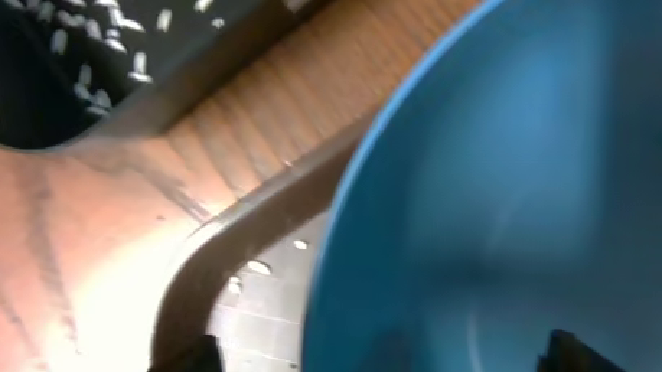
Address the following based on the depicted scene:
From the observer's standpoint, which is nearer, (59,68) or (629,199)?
(629,199)

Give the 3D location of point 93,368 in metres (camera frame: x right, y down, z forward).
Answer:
(-0.080, 0.062, 0.164)

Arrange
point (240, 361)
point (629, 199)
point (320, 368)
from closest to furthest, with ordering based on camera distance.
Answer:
1. point (320, 368)
2. point (629, 199)
3. point (240, 361)

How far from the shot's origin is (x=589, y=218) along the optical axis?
0.132 metres

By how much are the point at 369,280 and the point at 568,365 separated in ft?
0.163

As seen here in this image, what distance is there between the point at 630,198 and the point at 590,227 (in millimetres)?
14

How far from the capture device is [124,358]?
16.2 cm

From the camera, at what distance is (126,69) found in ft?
0.531

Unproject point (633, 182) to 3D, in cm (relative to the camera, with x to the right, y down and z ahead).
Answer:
(8.9, -0.1, 13.0)

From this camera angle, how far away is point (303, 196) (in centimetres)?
14.5

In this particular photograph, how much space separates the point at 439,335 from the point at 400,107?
72 millimetres

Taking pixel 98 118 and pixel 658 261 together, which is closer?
pixel 658 261

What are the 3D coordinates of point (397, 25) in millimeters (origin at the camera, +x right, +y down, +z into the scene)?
(22, -52, 152)

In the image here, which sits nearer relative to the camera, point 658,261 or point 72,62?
point 658,261

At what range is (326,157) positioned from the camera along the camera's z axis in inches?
5.65

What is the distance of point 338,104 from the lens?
0.153 metres

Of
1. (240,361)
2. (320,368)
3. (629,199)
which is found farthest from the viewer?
(240,361)

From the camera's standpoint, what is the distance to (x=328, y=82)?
6.06 inches

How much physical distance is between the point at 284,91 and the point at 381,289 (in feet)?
0.246

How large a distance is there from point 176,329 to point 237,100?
0.075 m

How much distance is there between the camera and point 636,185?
13.0 centimetres

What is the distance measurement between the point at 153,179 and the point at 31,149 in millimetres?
39

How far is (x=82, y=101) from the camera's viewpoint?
0.163 meters
